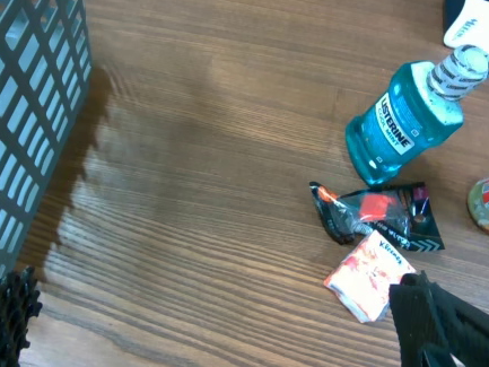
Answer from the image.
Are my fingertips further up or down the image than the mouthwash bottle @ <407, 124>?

down

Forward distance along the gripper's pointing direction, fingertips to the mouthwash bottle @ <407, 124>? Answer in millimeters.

236

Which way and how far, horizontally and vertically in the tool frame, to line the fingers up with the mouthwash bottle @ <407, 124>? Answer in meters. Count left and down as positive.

[-0.172, 0.038]

